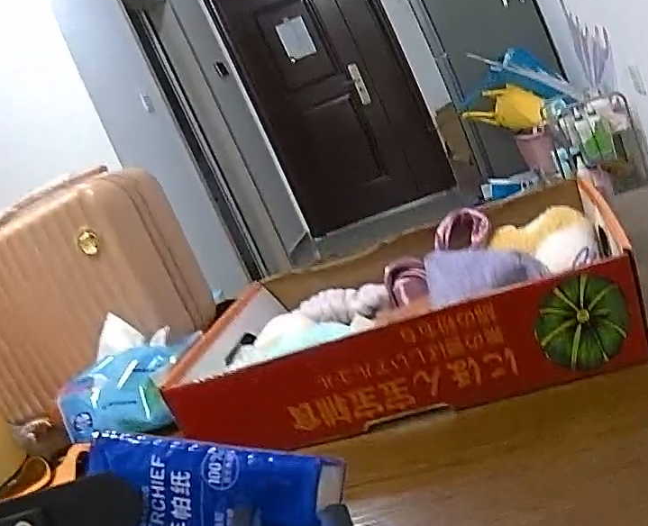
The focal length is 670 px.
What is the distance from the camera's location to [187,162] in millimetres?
3607

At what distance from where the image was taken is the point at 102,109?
113.29 inches

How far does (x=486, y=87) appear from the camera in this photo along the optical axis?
2.83 m

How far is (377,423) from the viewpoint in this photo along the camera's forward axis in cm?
42.6

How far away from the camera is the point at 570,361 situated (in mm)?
373

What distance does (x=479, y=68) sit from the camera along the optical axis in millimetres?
2933

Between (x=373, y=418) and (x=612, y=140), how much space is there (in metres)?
1.80

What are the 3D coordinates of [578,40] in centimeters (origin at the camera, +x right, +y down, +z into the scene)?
(94.2, -85.1, 228.9)

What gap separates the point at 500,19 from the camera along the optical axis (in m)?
2.85

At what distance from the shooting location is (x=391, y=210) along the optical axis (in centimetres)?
491.8

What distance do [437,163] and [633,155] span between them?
284.4 cm

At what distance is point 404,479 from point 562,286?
14.0cm

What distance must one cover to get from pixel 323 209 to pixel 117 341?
443.7cm

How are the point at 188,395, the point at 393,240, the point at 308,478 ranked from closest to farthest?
the point at 308,478 → the point at 188,395 → the point at 393,240

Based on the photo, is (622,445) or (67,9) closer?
(622,445)

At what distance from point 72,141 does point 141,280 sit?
2.43m

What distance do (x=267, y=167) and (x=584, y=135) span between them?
3113mm

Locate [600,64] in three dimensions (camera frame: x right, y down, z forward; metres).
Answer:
(0.942, -0.704, 2.099)

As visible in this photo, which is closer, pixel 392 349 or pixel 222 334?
pixel 392 349

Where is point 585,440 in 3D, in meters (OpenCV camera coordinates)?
(0.136, 0.088, 0.320)

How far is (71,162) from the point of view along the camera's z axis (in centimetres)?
286.7

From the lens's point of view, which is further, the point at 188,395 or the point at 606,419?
the point at 188,395

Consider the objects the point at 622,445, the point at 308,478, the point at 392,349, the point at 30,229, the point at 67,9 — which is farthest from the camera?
the point at 67,9
